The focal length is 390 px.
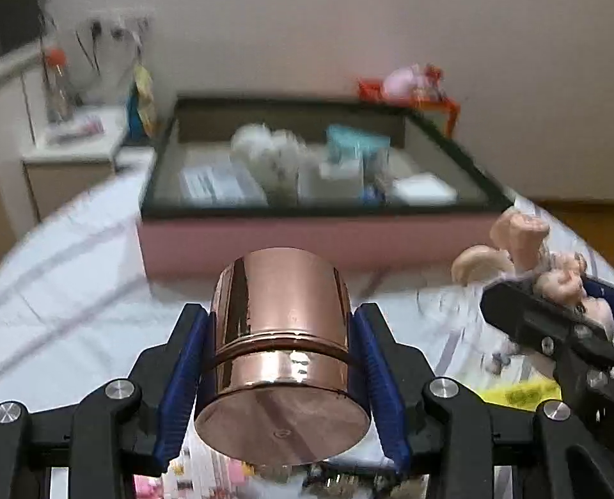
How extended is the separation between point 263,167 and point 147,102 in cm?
100.7

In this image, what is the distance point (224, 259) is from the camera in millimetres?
258

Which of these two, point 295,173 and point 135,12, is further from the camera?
point 135,12

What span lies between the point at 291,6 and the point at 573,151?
64.64 inches

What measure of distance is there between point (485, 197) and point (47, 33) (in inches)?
56.37

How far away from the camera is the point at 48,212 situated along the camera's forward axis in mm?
1041

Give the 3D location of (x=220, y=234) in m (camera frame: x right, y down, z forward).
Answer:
(-0.054, -0.009, 0.245)

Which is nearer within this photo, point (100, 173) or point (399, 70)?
point (100, 173)

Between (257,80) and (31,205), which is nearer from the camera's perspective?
(31,205)

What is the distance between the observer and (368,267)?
0.287 metres

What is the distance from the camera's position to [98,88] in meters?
1.169

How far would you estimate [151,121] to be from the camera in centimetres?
117.6

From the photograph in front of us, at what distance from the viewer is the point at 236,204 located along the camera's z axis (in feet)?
0.787

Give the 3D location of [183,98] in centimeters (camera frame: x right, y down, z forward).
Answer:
(-13.7, -16.7, 39.9)

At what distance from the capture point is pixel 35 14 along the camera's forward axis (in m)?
0.879

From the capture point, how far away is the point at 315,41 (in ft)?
4.040

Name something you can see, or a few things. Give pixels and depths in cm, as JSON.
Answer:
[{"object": "copper canister", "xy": [284, 354], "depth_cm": 8.7}, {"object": "bed", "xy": [63, 302], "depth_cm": 22.3}]

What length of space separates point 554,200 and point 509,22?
42.63 inches
